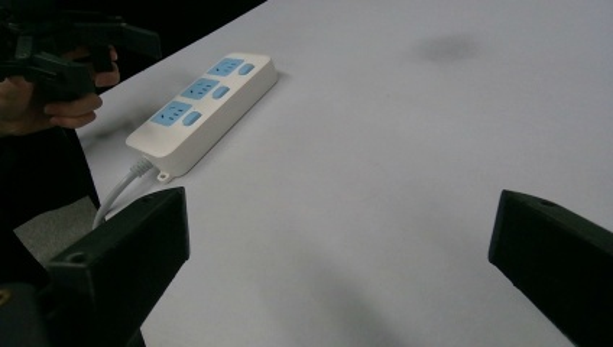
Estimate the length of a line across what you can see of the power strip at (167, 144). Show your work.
Real span ~ 21.3 cm
Edges: (106, 197), (270, 58)
Span in pixels = sqrt((270 - 106)**2 + (197 - 58)**2) = 215 px
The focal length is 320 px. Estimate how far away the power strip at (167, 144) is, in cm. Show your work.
Distance = focal length * real span / span in pixels = 320 * 21.3 / 215 = 31.7 cm
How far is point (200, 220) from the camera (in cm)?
24.6
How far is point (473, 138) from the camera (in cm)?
21.9
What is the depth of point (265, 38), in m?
0.462
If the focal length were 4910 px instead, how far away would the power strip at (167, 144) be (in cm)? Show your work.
Distance = focal length * real span / span in pixels = 4910 * 21.3 / 215 = 486.4 cm
